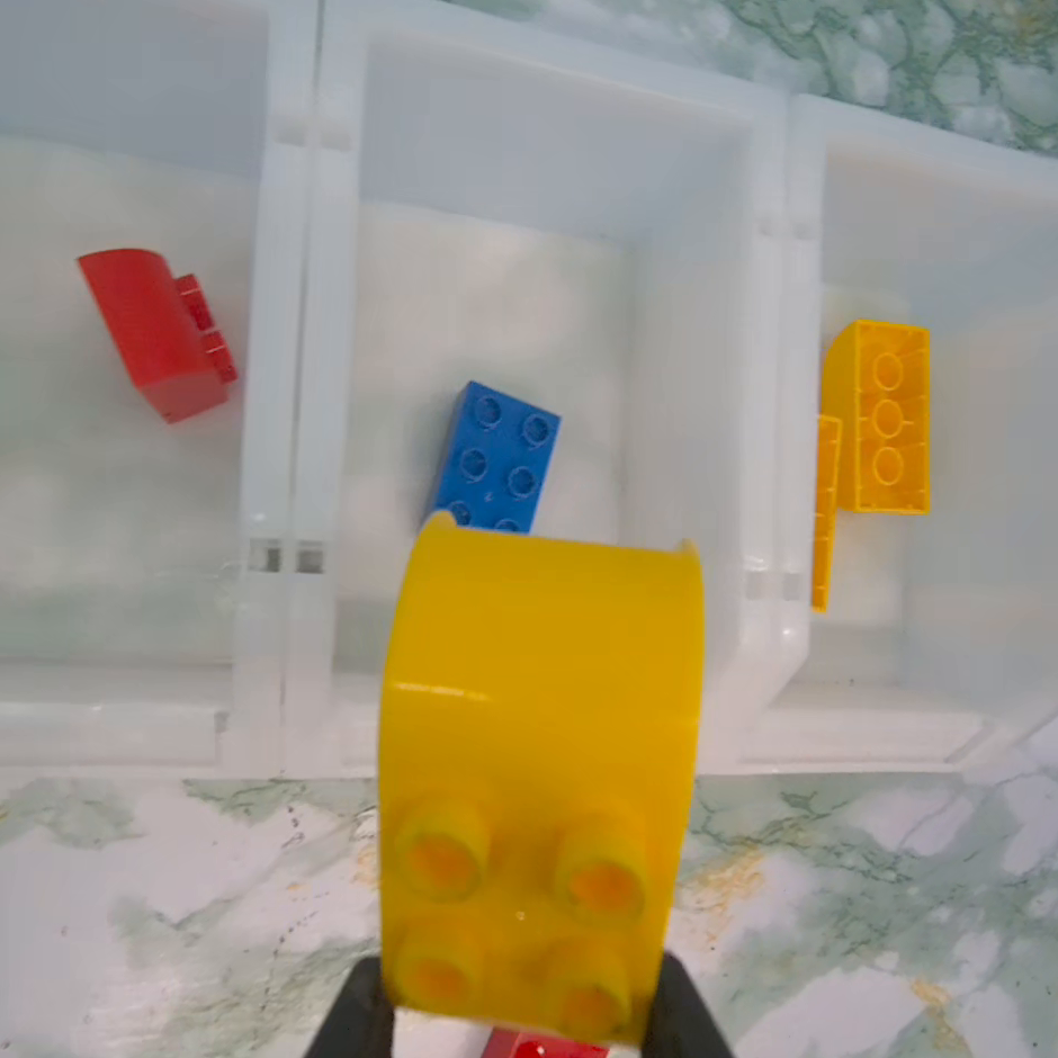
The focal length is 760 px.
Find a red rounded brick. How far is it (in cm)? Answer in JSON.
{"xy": [158, 332], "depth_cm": 19.0}
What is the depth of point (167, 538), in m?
0.230
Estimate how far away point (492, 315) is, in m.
0.257
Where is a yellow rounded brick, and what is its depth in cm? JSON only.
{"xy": [537, 696], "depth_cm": 7.4}
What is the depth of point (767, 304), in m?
0.197
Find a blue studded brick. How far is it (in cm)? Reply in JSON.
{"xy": [498, 456], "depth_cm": 23.7}
